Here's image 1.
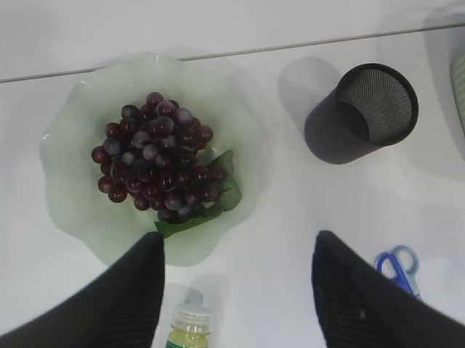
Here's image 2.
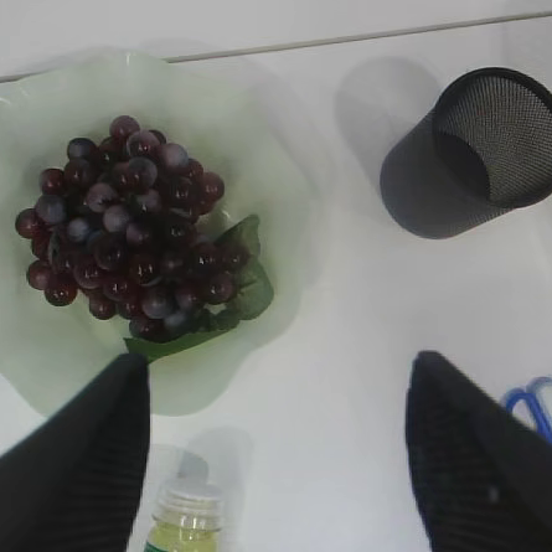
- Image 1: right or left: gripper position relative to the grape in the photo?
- right
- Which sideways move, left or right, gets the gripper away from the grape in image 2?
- right
